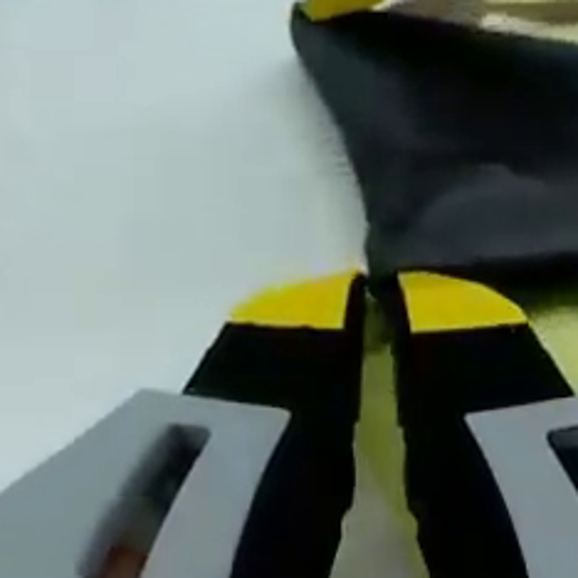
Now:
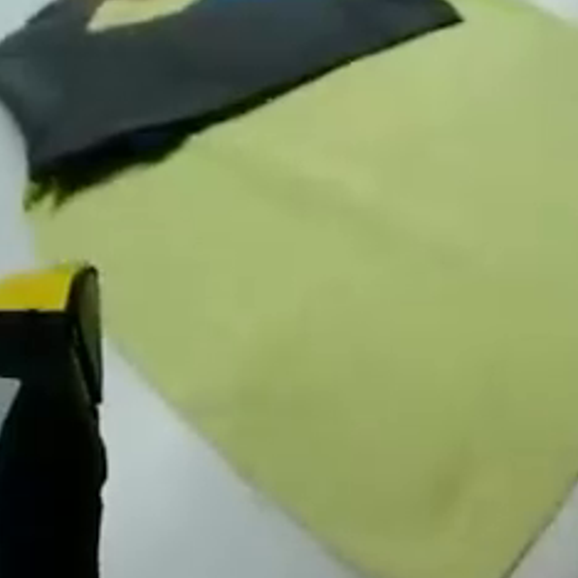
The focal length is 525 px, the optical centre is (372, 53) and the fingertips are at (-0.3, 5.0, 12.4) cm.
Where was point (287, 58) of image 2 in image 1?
out of view
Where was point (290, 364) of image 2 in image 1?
out of view
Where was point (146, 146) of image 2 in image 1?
out of view
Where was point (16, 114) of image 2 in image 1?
[345, 149]
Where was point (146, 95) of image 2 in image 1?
out of view
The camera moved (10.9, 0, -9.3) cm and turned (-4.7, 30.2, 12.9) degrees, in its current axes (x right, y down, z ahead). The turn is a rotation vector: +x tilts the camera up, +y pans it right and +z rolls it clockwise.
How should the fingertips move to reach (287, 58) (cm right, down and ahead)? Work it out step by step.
In image 1: out of view, so can't triangulate
Depth by eye ≈ 31.4 cm
Right of the camera = (x - centre x) × depth / focal length = (287 - 372) × 31.4 / 525 = -5.1 cm
Down from the camera = (y - centre y) × depth / focal length = (58 - 53) × 31.4 / 525 = 0.3 cm
Offset = (right, down, depth) - fingertips = (-5.1, 0.3, 31.4) - (-0.3, 5.0, 12.4) = (-4.8, -4.7, 19.0) cm
Is that point where the fingertips would close? no
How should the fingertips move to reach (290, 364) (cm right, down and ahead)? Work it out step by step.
In image 1: out of view, so can't triangulate
Depth by eye ≈ 16.0 cm
Right of the camera ≈ -2.9 cm
Down from the camera ≈ 11.0 cm
Offset = (right, down, depth) - fingertips = (-2.9, 11.0, 16.0) - (-0.3, 5.0, 12.4) = (-2.6, 6.0, 3.6) cm
Is that point where the fingertips would close? no
